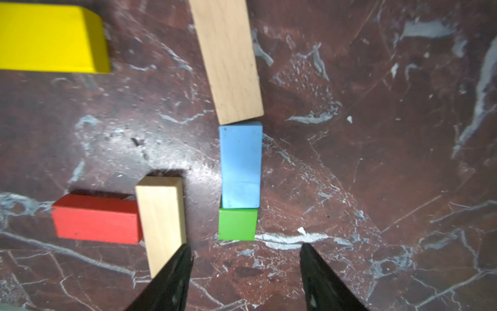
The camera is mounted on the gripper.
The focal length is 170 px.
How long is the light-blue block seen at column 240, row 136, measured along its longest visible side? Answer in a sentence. The maximum extent of the light-blue block seen at column 240, row 136 is roughly 6 cm.
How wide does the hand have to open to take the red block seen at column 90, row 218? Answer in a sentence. The physical width of the red block seen at column 90, row 218 comes out to 3 cm.
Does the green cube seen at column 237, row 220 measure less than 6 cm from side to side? Yes
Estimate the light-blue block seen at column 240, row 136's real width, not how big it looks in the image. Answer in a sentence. Measured across, the light-blue block seen at column 240, row 136 comes to 3 cm.
